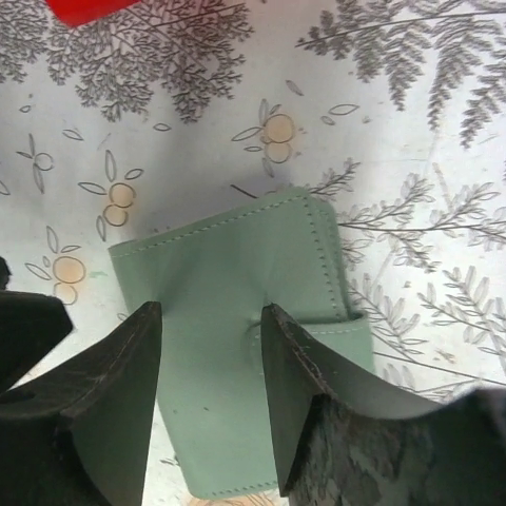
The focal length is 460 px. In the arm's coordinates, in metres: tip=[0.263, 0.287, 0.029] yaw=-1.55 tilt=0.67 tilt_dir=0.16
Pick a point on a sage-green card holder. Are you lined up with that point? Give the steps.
Sage-green card holder: pixel (253, 257)
Spot straight below the gripper: (212, 308)
Offset right in the image ≈ 0.013 m
Offset up in the image ≈ 0.018 m
Image right, in the arm's axes = (cos(yaw), sin(yaw)) = (cos(-1.55), sin(-1.55)) = (0.021, -1.000)
Image up, in the arm's axes = (-sin(yaw), cos(yaw)) = (1.000, 0.021)
Move = offset right × image right + offset up × image up = 0.013 × (0.021, -1.000) + 0.018 × (1.000, 0.021) = (0.018, -0.013) m
New position = tip + move = (0.263, 0.287) + (0.018, -0.013) = (0.281, 0.274) m
Length of the move = √(0.018² + (-0.013)²) = 0.022 m
Lined up (within 0.02 m)? 0.022 ≥ 0.02, so no
